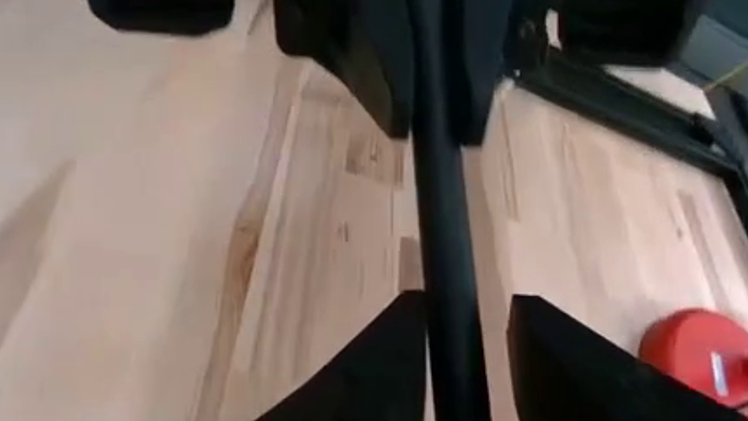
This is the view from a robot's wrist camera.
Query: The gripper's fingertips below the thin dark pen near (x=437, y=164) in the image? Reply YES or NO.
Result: YES.
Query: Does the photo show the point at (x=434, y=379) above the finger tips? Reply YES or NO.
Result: NO.
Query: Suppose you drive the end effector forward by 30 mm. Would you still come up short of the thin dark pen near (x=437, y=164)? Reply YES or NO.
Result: NO
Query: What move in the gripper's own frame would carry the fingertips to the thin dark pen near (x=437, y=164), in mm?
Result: It's 8 mm to the left, 25 mm up and 14 mm forward.
